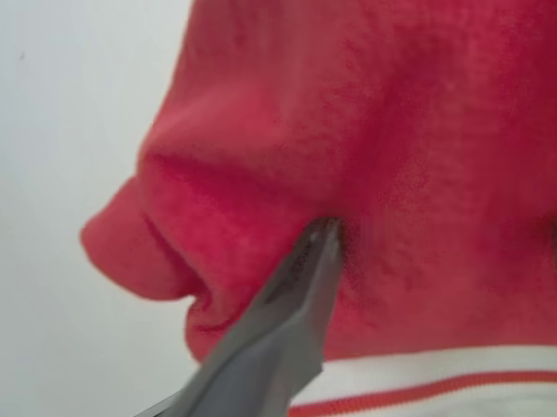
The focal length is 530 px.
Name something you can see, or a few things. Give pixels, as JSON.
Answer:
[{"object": "red cloth", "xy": [447, 230]}]

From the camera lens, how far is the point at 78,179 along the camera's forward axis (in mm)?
565

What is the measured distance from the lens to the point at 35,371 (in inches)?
24.42

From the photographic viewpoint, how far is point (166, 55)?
1.848 ft

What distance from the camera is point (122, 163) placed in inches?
22.94

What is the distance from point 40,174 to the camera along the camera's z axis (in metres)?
0.54

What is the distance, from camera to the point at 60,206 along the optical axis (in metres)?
0.56
